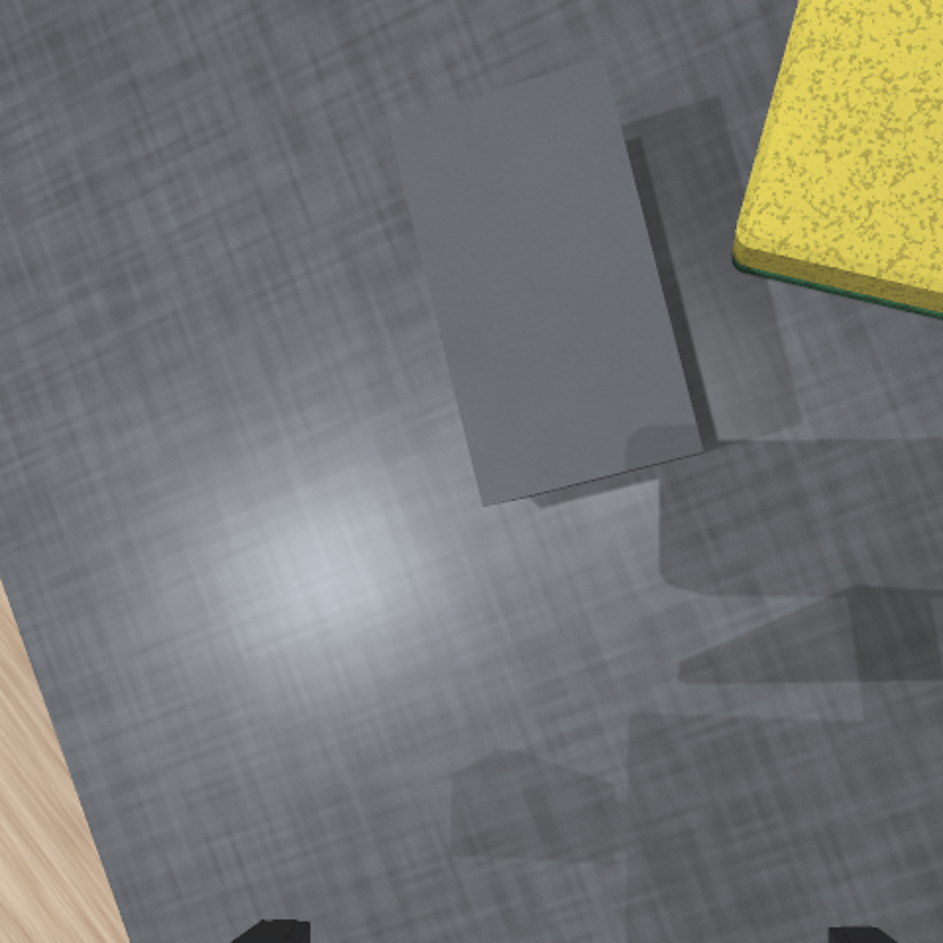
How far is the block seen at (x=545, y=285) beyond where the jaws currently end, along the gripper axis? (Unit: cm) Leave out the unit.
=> 5.4
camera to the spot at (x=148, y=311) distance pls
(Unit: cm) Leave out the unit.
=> 22.0
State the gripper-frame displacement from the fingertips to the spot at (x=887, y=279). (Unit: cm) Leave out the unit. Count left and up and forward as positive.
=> [-6.2, +9.6, +6.3]
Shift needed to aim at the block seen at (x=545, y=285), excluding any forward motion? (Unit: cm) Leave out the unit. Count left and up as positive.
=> [+0.5, +9.3]
